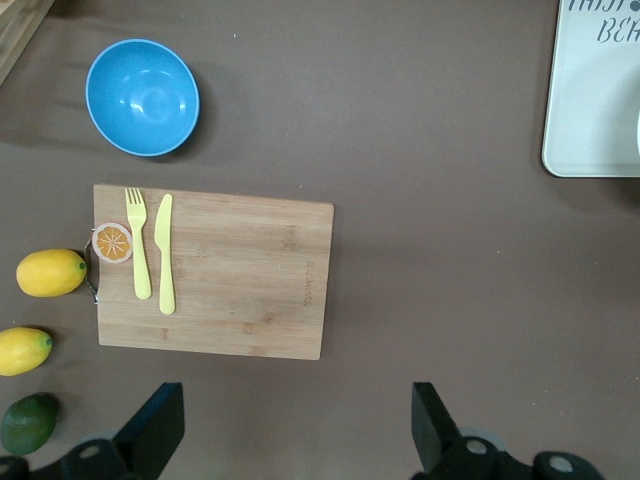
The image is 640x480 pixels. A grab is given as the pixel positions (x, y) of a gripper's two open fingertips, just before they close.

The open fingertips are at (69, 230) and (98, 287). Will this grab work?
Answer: No

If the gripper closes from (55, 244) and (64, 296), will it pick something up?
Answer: Yes

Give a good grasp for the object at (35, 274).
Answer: [[40, 242], [72, 298]]

